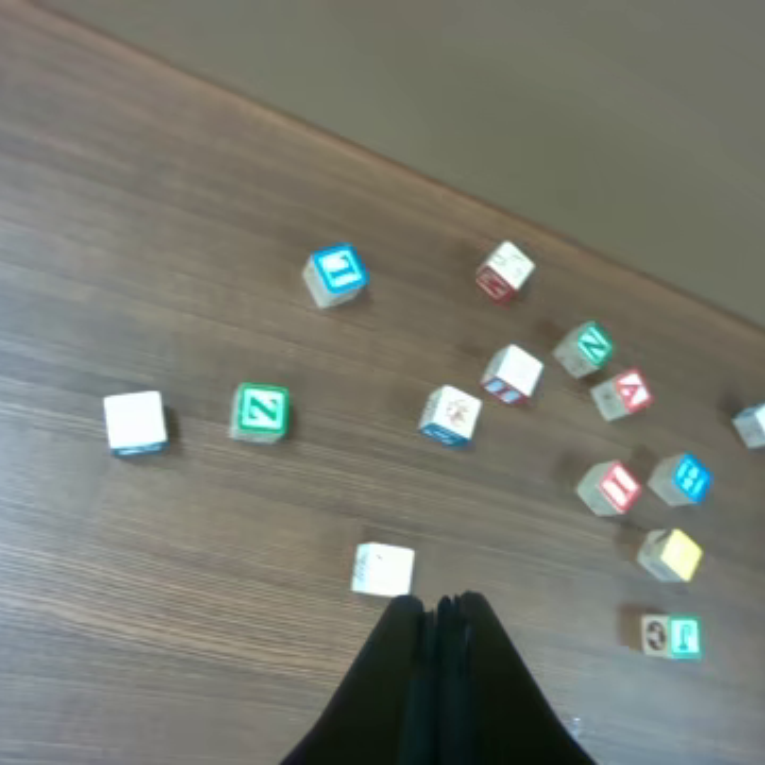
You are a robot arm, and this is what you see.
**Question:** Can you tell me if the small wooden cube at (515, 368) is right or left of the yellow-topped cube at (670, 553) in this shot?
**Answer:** left

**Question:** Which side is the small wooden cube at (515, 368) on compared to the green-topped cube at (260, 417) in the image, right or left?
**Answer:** right

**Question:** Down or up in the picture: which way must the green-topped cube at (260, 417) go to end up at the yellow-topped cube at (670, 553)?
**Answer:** down

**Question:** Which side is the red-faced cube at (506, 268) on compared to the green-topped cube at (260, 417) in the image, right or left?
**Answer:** right

